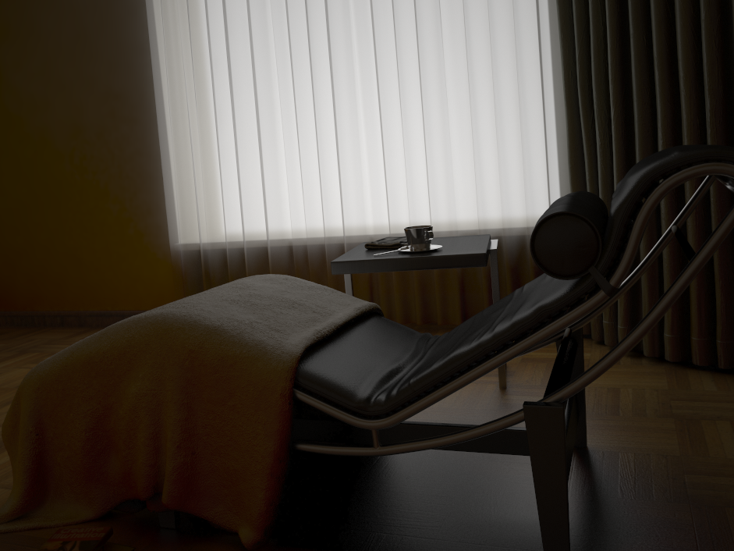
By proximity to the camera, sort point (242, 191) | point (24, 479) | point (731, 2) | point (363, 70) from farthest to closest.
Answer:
point (242, 191), point (363, 70), point (731, 2), point (24, 479)

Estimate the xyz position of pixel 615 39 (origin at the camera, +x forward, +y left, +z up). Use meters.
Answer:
(2.52, -0.93, 0.88)

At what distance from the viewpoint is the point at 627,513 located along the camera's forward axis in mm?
1578

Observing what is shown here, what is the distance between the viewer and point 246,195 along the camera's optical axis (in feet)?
11.6

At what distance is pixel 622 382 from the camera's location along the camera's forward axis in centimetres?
242

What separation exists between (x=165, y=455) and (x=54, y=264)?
300 centimetres

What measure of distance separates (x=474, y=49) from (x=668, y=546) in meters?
2.23

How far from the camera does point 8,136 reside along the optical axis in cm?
416

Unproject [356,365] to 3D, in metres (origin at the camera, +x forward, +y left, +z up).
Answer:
(1.64, 0.02, -0.21)

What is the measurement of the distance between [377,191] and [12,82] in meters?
2.46

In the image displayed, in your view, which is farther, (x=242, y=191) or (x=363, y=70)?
(x=242, y=191)

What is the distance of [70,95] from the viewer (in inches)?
156

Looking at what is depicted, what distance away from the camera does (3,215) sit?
4.28m

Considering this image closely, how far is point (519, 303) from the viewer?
5.12ft

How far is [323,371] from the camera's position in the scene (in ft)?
5.12

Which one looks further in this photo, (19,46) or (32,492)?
(19,46)

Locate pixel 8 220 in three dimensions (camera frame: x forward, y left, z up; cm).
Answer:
(428, 224, 34)

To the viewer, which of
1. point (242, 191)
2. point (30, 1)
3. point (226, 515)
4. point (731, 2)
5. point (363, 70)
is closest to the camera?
point (226, 515)

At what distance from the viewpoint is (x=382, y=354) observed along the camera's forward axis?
5.73ft

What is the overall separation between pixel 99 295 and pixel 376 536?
305 centimetres

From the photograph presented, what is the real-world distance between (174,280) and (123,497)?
7.24 ft

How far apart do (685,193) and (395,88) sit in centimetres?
140

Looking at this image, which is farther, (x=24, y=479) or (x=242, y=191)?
(x=242, y=191)
